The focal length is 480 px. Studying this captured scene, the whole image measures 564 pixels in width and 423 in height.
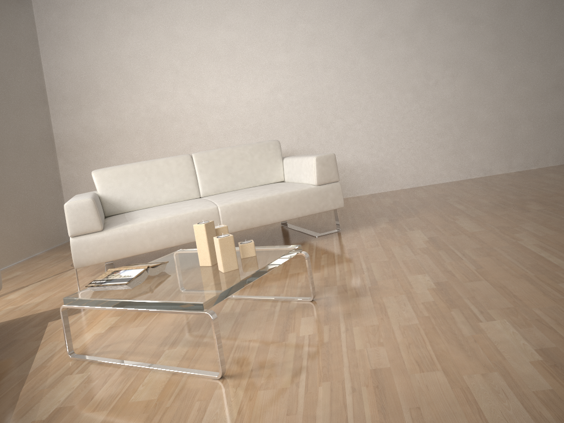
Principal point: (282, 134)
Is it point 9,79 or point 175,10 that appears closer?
point 9,79

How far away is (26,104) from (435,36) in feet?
14.2

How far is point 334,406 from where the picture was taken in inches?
51.3

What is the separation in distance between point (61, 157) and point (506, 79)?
4.87 metres

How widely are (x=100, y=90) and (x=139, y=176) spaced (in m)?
2.21

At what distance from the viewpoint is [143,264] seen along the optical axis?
212 cm

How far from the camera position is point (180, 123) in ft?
17.3

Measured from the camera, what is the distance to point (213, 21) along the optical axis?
5243 mm

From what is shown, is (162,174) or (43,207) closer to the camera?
(162,174)

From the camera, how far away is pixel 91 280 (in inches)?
129

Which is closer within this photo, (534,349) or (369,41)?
(534,349)

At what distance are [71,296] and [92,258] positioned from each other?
903mm

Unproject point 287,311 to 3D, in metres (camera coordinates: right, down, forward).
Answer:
(0.02, 0.76, 2.07)

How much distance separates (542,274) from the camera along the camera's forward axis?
201 cm

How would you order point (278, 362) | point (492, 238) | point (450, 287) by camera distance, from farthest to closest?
point (492, 238), point (450, 287), point (278, 362)

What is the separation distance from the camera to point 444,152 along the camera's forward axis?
5.04 metres

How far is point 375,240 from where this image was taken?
306cm

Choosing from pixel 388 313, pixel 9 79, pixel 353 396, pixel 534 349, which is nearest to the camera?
pixel 353 396

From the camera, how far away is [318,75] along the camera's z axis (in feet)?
16.9

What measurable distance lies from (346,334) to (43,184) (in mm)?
4318

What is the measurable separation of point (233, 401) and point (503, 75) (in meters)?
4.53

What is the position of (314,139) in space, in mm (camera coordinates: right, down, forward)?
(344, 57, 5156)

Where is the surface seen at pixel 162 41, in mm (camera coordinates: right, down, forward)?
(-1309, -1025, 5296)
